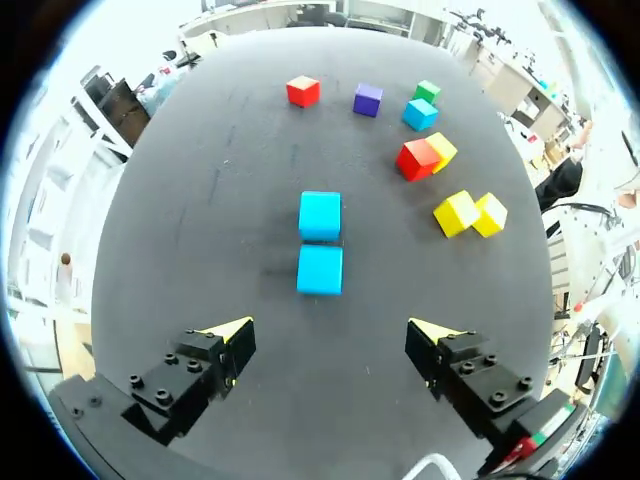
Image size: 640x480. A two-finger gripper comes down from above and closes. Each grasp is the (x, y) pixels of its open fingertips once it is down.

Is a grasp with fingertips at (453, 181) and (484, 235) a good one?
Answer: No

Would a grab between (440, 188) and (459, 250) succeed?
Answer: Yes

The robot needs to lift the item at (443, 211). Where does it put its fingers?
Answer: [[439, 191], [467, 243]]

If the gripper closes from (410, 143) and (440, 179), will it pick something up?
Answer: Yes

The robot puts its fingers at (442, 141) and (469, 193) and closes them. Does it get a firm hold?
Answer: No

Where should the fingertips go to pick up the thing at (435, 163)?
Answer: [[394, 143], [449, 179]]

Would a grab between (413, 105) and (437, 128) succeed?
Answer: Yes

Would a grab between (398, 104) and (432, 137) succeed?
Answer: Yes

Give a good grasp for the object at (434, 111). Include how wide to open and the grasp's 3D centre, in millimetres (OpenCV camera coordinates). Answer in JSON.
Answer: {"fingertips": [[404, 104], [433, 134]], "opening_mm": 63, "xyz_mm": [117, -167, 225]}

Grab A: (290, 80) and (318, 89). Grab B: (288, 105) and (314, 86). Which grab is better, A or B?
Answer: B

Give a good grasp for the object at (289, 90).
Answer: [[285, 110], [321, 85]]

